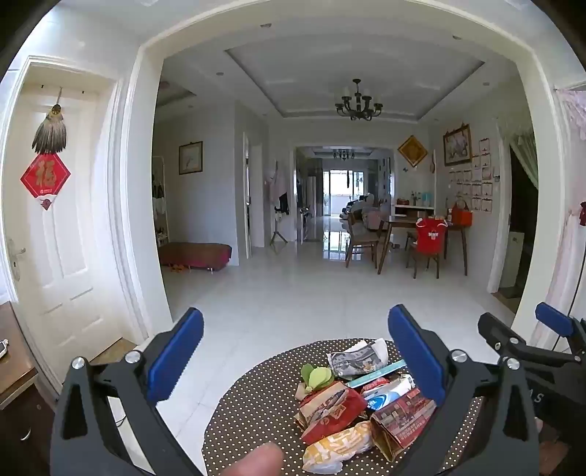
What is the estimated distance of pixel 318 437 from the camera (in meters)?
0.27

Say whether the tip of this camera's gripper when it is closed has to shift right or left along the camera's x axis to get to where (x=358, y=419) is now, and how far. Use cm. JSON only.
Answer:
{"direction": "right", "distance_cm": 11.2}

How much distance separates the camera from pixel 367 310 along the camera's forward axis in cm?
209.6

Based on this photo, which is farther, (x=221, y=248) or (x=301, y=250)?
(x=301, y=250)

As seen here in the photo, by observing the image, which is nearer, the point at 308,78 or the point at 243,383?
the point at 243,383

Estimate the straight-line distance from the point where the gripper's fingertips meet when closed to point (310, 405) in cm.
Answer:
30.9

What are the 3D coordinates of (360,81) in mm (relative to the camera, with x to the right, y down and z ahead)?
(979, -2406, 2566)

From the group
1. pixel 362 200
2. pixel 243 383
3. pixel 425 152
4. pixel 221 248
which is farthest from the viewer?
pixel 362 200

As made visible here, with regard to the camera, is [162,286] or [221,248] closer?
[162,286]

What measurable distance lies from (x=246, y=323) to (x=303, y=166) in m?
4.21

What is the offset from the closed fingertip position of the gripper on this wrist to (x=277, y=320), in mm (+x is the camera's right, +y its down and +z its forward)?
(-145, 652, 1848)

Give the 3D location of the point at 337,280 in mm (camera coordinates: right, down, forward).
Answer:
(578, 458, 2878)

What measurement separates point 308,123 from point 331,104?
2.863ft

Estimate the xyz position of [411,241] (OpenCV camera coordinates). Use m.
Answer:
(2.153, -0.072, 3.732)

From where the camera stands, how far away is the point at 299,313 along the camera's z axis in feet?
6.88

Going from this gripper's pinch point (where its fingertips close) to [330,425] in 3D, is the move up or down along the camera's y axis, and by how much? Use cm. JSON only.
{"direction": "down", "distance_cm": 25.4}

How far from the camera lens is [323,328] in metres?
1.84

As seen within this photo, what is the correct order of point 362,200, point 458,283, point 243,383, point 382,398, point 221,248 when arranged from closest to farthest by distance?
point 382,398 → point 243,383 → point 458,283 → point 221,248 → point 362,200

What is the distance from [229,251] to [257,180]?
5.500ft

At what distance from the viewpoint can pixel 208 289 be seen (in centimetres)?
262.6

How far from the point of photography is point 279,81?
9.084 feet

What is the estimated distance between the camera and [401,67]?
1950 millimetres

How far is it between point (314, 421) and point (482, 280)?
3261 mm

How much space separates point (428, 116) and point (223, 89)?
12.026 ft

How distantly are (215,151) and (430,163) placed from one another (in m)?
4.29

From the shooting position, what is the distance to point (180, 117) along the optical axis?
323.1 cm

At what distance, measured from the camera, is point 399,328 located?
100 mm
